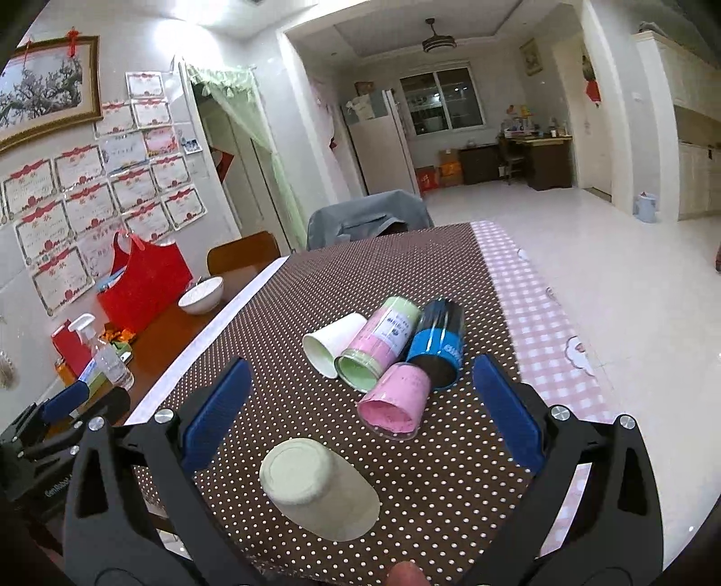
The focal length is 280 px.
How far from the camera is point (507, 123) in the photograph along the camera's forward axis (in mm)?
3964

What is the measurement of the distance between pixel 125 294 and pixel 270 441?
87.0 cm

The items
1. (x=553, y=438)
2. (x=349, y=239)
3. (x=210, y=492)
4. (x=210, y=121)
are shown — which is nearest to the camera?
(x=553, y=438)

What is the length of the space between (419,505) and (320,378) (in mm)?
241

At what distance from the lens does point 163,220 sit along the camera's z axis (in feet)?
3.733

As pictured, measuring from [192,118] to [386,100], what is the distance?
109.92 inches

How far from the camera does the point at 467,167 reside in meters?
4.210

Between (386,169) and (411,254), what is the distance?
3408 mm

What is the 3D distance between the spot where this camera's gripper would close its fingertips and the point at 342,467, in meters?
0.115

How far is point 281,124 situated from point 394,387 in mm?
2568

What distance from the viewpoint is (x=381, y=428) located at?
0.937 ft

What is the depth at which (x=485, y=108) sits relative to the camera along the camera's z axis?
3.957 metres

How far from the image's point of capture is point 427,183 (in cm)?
451.9

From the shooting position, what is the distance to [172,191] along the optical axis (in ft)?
3.957

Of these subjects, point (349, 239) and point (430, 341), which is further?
point (349, 239)

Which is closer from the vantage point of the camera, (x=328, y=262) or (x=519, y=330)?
(x=519, y=330)

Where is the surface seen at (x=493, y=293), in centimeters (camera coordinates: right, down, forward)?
(22.3, 2.7, 43.8)

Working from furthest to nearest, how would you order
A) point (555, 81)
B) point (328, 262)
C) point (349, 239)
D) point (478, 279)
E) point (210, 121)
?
point (555, 81), point (210, 121), point (349, 239), point (328, 262), point (478, 279)

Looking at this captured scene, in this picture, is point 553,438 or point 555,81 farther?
point 555,81

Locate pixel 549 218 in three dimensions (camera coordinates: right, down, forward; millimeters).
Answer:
(1914, -604, 2323)

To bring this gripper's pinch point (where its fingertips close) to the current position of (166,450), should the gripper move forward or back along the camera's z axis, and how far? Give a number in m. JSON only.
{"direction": "back", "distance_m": 0.076}

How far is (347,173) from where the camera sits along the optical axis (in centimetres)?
313.3

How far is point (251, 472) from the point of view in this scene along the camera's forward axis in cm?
25.7

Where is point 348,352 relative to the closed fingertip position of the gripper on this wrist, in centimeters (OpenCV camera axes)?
(-1.8, 5.4, 20.0)

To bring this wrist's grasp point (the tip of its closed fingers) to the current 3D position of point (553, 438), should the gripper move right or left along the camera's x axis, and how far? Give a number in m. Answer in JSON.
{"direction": "right", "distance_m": 0.054}

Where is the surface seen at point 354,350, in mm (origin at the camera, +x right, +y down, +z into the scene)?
(-9, 87, 328)

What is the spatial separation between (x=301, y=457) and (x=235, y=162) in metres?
2.660
